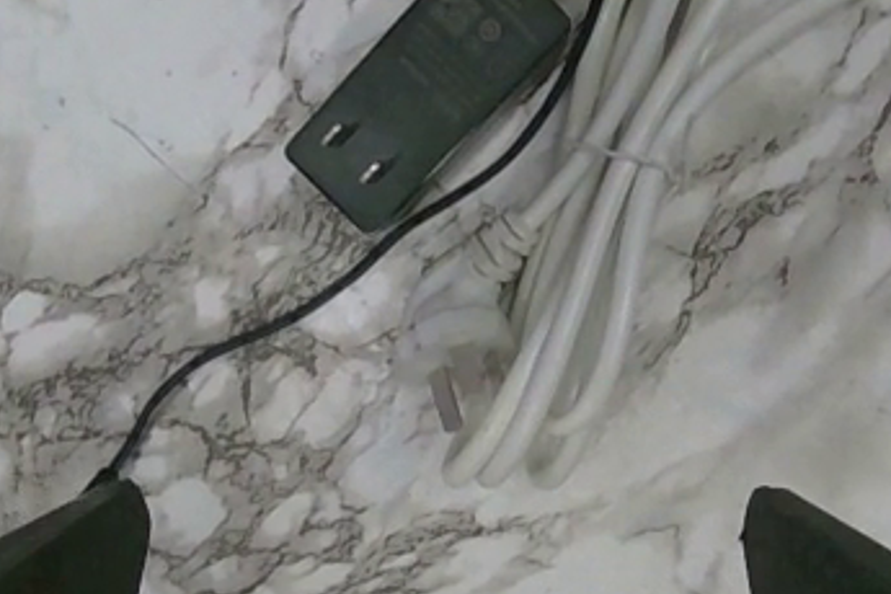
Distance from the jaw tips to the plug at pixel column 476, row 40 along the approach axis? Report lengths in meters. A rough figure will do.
About 0.14m.
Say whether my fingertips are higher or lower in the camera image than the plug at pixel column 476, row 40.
Lower.
